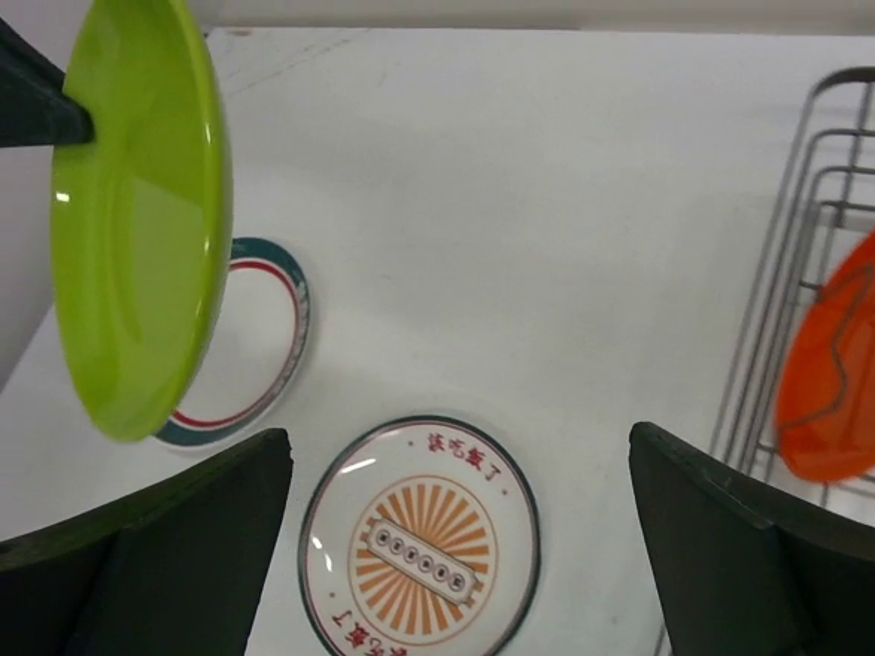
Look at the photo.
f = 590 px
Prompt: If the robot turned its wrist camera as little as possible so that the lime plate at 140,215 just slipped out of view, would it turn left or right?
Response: Right.

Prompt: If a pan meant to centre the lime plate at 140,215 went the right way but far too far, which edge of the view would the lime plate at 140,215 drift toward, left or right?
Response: Right.

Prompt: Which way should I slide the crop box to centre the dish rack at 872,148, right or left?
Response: Right.

